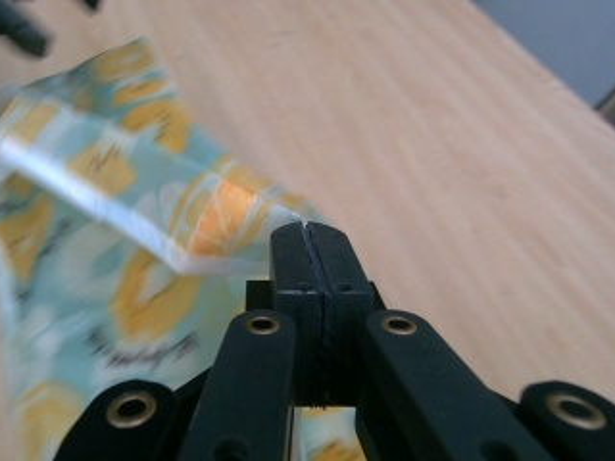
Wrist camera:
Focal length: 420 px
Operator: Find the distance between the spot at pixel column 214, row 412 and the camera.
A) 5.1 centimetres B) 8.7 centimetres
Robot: A
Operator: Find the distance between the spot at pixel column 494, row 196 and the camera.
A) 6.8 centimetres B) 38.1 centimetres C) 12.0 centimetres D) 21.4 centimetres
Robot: B
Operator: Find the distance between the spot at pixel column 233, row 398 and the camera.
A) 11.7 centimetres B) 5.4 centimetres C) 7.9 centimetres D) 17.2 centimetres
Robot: B
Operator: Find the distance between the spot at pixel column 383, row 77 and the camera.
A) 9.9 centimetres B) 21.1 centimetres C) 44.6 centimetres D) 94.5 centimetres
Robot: C
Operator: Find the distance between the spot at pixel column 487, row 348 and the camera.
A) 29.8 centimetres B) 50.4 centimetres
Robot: A
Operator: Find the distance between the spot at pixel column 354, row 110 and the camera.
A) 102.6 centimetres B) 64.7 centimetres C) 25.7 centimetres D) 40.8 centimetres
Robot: D
